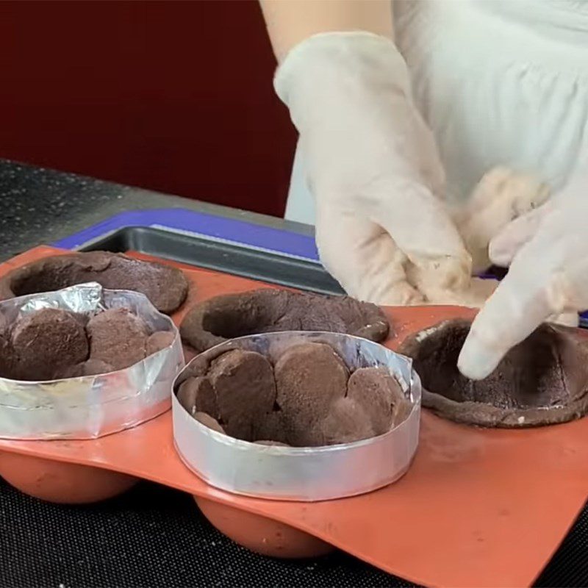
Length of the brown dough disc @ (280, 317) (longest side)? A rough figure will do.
Around 94 millimeters.

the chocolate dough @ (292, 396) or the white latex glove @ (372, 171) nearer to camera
The chocolate dough.

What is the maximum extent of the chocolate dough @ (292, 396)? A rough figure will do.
Around 94 millimeters.

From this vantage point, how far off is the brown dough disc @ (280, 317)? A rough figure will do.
Around 706 millimeters.

